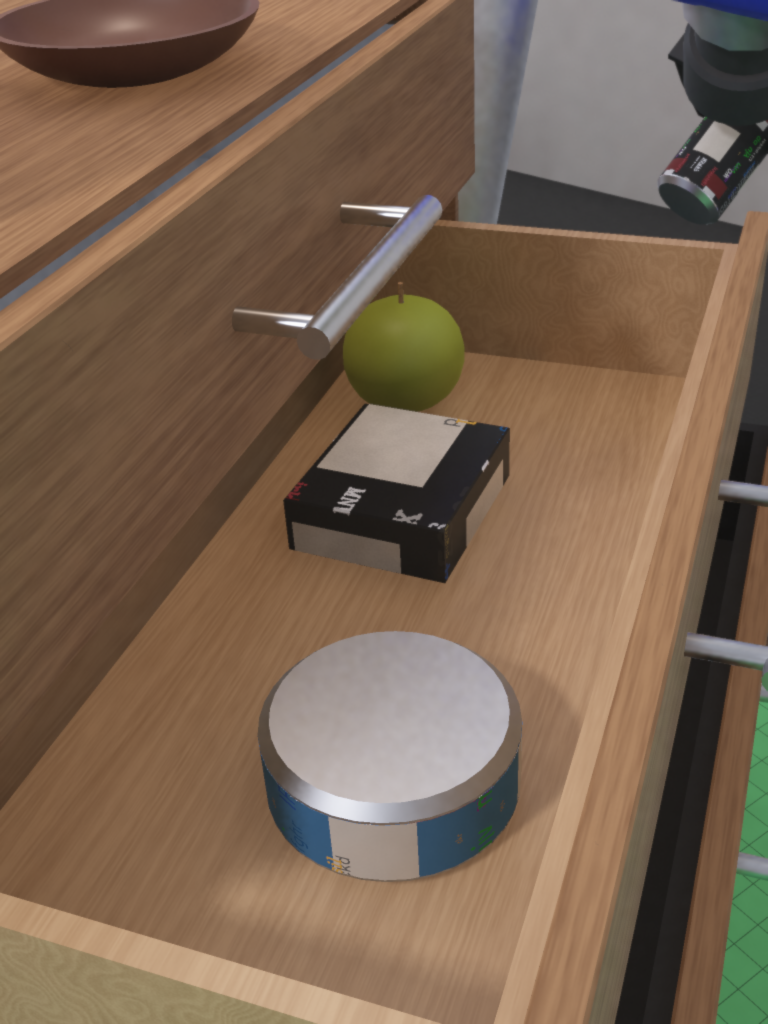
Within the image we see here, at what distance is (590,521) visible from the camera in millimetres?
516

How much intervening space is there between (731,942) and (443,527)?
271 millimetres

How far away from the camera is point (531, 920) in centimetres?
26.8

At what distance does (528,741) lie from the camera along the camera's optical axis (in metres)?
0.41

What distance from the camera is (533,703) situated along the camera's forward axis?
426 mm

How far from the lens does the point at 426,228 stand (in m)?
0.42

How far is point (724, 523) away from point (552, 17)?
3104 millimetres

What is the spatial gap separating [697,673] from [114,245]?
0.38m

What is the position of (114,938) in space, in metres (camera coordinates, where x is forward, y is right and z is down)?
(0.270, -0.062, 0.098)

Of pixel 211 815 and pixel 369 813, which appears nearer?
pixel 369 813

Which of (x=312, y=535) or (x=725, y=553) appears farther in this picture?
(x=725, y=553)

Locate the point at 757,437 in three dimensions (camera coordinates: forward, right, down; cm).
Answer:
(61.6, 19.5, -3.9)

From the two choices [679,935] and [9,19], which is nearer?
[679,935]

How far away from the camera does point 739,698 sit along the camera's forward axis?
1.435ft

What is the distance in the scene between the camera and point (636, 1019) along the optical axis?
0.43 metres

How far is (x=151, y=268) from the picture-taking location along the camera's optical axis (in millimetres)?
317

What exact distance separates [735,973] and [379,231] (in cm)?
38.3
